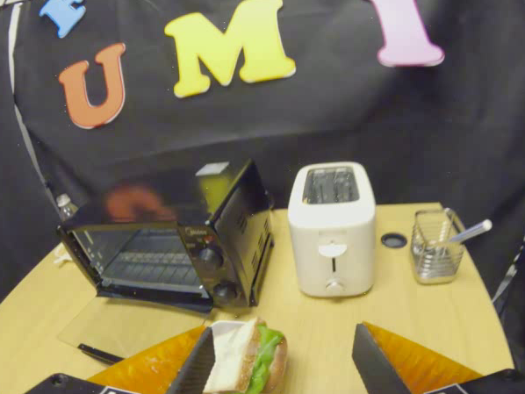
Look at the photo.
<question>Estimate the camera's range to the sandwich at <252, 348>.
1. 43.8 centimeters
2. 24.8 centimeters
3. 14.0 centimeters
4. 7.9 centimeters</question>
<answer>2. 24.8 centimeters</answer>
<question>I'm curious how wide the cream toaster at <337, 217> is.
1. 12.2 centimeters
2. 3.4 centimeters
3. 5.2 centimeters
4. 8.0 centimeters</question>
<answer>1. 12.2 centimeters</answer>
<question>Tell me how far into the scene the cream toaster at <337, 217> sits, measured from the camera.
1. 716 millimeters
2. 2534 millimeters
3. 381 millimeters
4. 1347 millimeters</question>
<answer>3. 381 millimeters</answer>
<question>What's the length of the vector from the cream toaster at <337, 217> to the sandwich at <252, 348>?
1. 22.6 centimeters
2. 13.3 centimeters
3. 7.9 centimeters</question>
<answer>1. 22.6 centimeters</answer>
